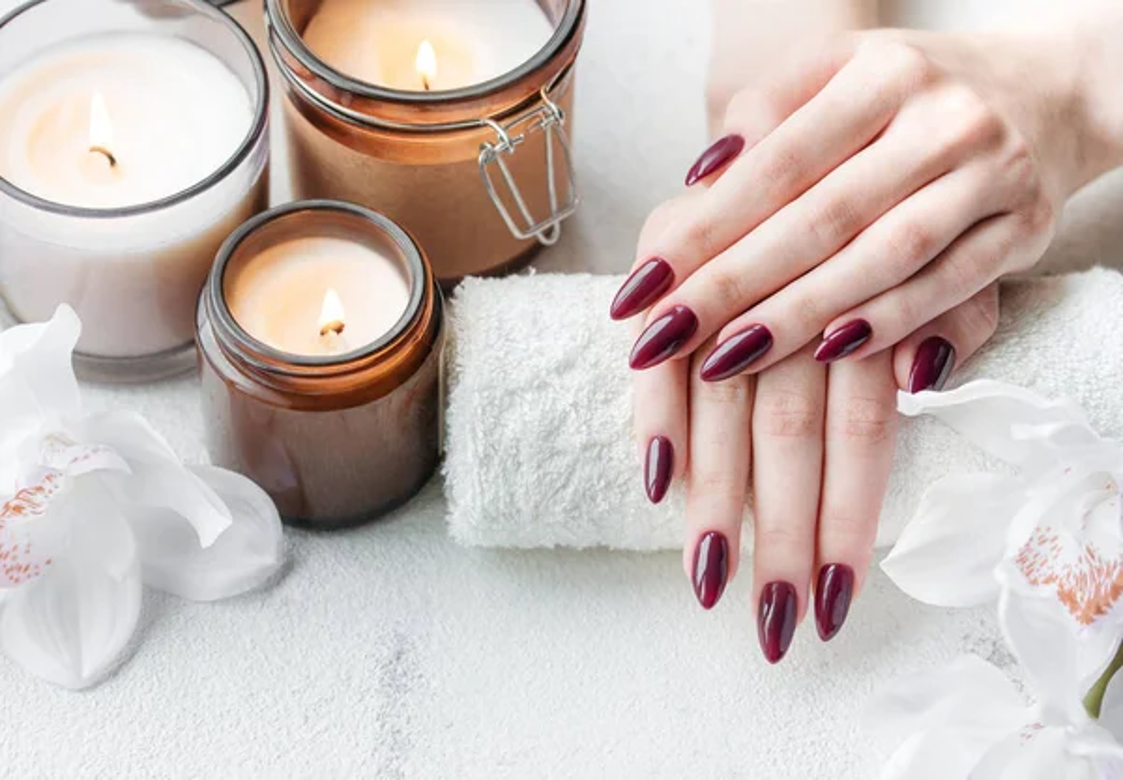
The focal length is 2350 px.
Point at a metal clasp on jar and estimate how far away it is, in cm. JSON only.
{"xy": [508, 148], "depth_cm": 71.4}
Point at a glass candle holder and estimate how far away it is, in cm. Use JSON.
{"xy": [326, 388], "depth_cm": 67.8}
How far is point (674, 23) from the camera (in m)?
0.862
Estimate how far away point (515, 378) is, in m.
0.695
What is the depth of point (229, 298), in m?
0.692
